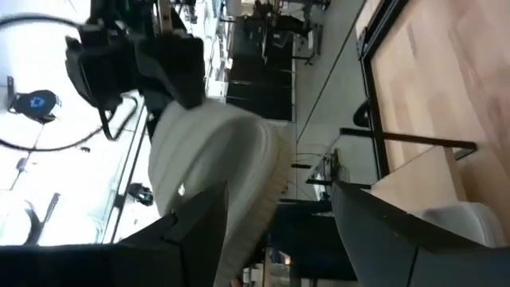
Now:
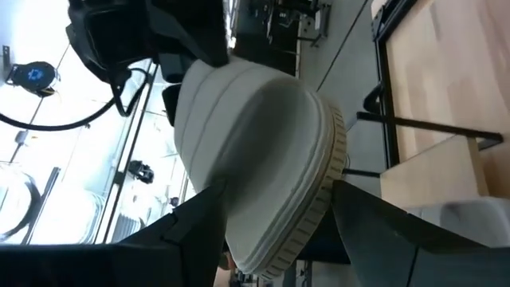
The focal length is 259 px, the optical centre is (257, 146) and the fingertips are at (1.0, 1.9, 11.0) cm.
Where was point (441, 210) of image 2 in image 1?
[424, 217]
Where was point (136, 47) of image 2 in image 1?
[124, 82]
